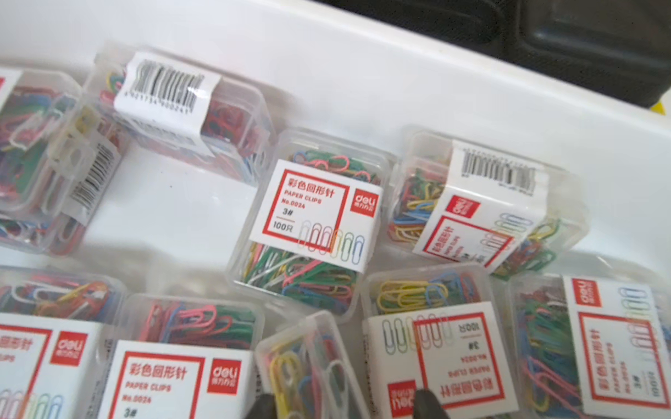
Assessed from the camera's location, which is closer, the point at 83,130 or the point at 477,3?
the point at 83,130

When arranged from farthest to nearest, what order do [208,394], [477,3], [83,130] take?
[477,3] → [83,130] → [208,394]

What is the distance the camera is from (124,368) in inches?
5.01

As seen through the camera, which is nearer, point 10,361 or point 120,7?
point 10,361

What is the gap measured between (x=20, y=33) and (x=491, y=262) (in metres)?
0.250

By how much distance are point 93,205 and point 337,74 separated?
123 millimetres

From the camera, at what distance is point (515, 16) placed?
156 mm

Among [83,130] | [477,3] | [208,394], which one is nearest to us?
[208,394]

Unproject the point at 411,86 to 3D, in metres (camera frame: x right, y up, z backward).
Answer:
(0.031, 0.046, -0.147)

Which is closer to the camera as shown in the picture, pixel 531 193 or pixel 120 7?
pixel 531 193

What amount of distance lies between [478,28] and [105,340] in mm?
199

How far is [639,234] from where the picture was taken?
0.508 feet

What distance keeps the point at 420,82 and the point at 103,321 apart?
145mm

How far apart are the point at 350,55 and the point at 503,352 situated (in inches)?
4.69

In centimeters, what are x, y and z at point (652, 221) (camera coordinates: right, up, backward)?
(12.9, -0.5, -14.8)

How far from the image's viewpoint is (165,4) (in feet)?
0.507

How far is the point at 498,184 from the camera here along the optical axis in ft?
0.419

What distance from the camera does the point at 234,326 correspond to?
0.133 meters

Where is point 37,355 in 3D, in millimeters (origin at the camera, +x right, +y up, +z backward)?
(-102, -47, -128)

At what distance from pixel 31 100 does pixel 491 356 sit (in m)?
0.191

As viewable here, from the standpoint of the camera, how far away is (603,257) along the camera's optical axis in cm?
16.4

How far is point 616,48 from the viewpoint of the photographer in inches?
5.65

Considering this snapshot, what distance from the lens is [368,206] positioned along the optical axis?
0.492 feet
